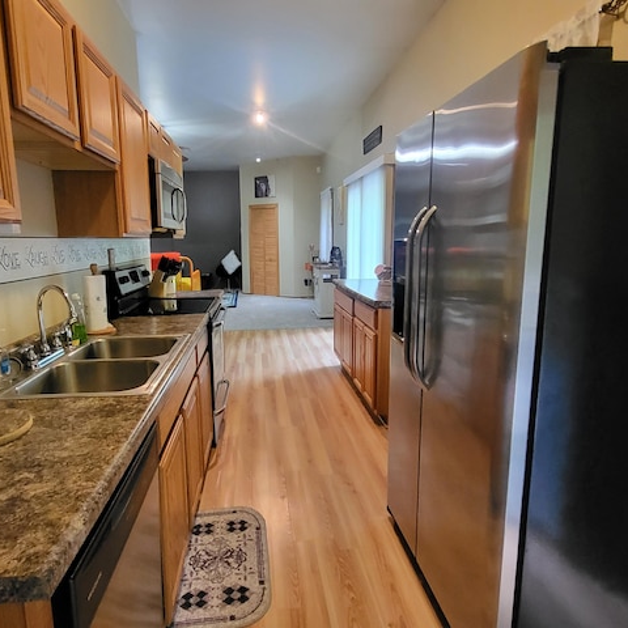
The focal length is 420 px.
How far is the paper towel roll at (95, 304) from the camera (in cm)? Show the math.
Opposite edges: (92, 275), (98, 332)
True size ≈ 28.4 cm
Apparent size = √((98 - 92)² + (332 - 275)²) = 57 px
Depth = focal length × true size / apparent size = 420 × 28.4 / 57 = 209.3 cm
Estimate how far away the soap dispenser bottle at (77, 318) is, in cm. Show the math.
Opposite edges: (73, 293), (81, 344)
True size ≈ 23.6 cm
Apparent size = √((81 - 73)² + (344 - 293)²) = 52 px
Depth = focal length × true size / apparent size = 420 × 23.6 / 52 = 190.6 cm
